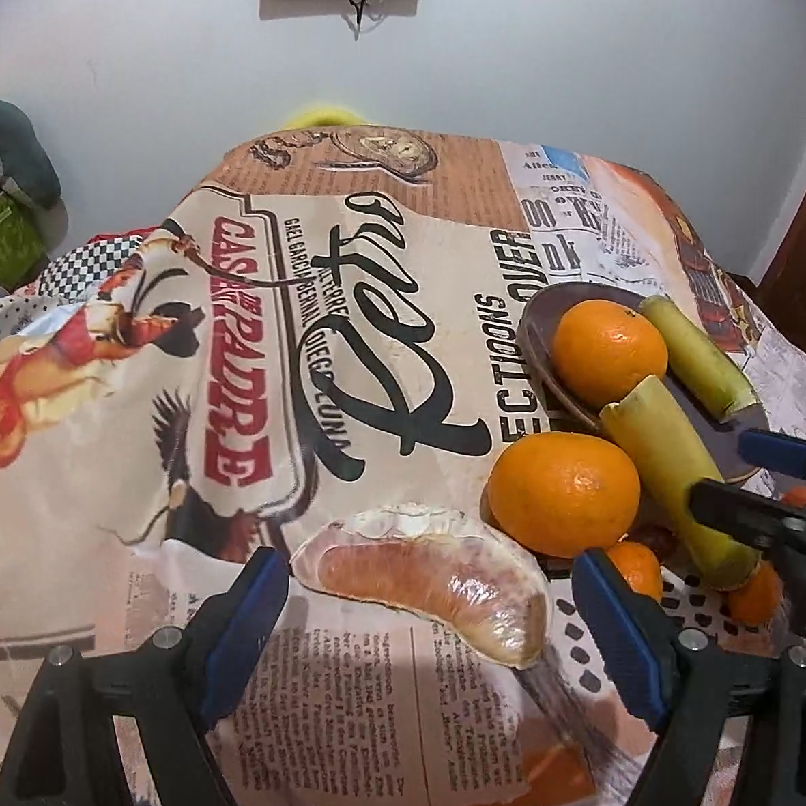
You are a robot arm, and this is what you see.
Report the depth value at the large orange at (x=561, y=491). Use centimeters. 14.7 cm or so.
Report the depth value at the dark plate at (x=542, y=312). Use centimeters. 26.2 cm or so.
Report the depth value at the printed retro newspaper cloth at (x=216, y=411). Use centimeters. 18.1 cm or so.
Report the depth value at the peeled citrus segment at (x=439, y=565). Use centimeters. 15.6 cm or so.
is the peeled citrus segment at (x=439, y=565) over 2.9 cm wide Yes.
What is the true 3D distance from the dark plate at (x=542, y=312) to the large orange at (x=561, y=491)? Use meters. Around 0.156 m.
